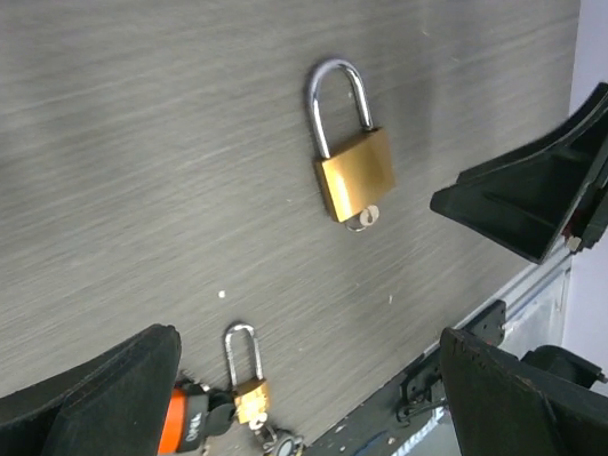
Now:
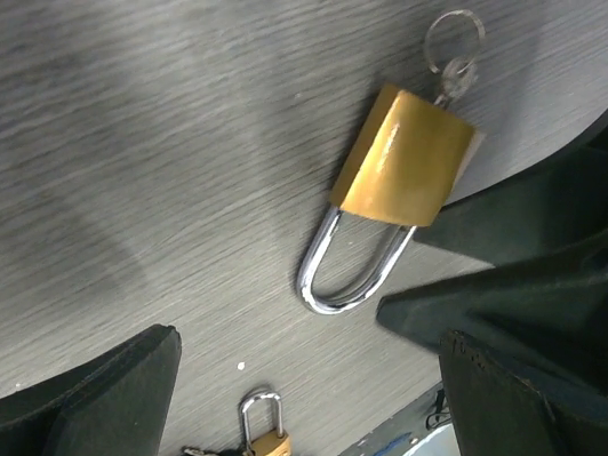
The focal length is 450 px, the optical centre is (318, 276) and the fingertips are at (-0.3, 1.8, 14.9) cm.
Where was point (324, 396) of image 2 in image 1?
[292, 351]
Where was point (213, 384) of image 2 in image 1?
[202, 306]
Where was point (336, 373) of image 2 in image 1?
[299, 327]
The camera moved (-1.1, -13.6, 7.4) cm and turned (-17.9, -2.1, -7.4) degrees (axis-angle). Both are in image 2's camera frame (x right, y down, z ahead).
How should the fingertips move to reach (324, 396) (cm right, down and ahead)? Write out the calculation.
Match in image 1: (292, 351)
Lens distortion: small
Corrected for the turn = (292, 351) rotated by (17.9, 2.1, 7.4) degrees = (308, 207)
Shift in y = 207 - 396 = -189 px
Pixels from centre = 207 - 276 = -69 px
Depth = (focal length * move down - pixels from centre * move ahead) / shift = (450 * (-13.6) - (-69) * 7.4) / (-189) = (-6120 - (-510.6)) / (-189) = -5609.4 / (-189) = 29.7 cm
Right of the camera = (x - centre x) * depth / focal length = (324 - 318) * 29.7 / 450 = 0.4 cm
Down from the camera = (y - centre y) * depth / focal length = (396 - 276) * 29.7 / 450 = 7.9 cm
From the fingertips = (right, down, depth) - fingertips = (0.4, 7.9, 29.7) - (-0.3, 1.8, 14.9) = (0.7, 6.1, 14.8) cm
Between the fingers? no
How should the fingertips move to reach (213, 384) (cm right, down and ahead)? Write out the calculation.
Match in image 1: (202, 306)
Lens distortion: small
Corrected for the turn = (202, 306) rotated by (17.9, 2.1, 7.4) degrees = (222, 149)
Shift in y = 149 - 384 = -235 px
Pixels from centre = 149 - 276 = -127 px
Depth = (focal length * move down - pixels from centre * move ahead) / shift = (450 * (-13.6) - (-127) * 7.4) / (-235) = (-6120 - (-939.8)) / (-235) = -5180.2 / (-235) = 22.0 cm
Right of the camera = (x - centre x) * depth / focal length = (213 - 318) * 22.0 / 450 = -5.1 cm
Down from the camera = (y - centre y) * depth / focal length = (384 - 276) * 22.0 / 450 = 5.3 cm
From the fingertips = (right, down, depth) - fingertips = (-5.1, 5.3, 22.0) - (-0.3, 1.8, 14.9) = (-4.8, 3.5, 7.1) cm
Between the fingers? no
